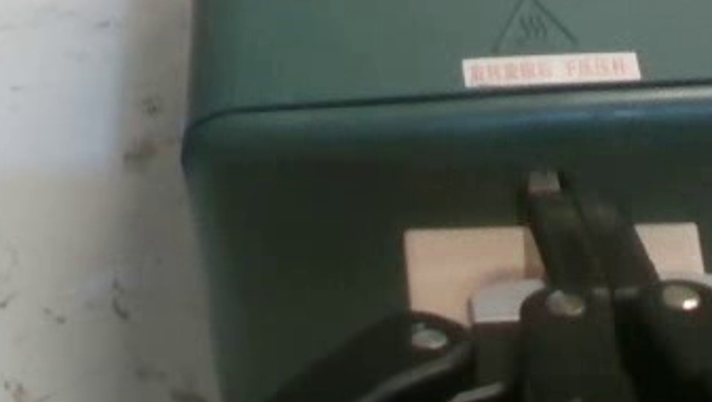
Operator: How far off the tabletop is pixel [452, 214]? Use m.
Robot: 0.134
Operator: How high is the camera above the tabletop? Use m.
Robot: 0.320
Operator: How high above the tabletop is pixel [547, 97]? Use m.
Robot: 0.156
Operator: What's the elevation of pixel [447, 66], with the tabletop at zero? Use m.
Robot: 0.158
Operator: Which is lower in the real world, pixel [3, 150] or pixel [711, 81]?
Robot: pixel [3, 150]
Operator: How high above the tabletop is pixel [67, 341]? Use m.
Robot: 0.000
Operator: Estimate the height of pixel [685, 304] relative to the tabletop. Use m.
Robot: 0.199
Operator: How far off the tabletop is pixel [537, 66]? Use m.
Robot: 0.157
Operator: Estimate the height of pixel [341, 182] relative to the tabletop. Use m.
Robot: 0.144
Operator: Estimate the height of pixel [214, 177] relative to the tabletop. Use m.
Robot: 0.146
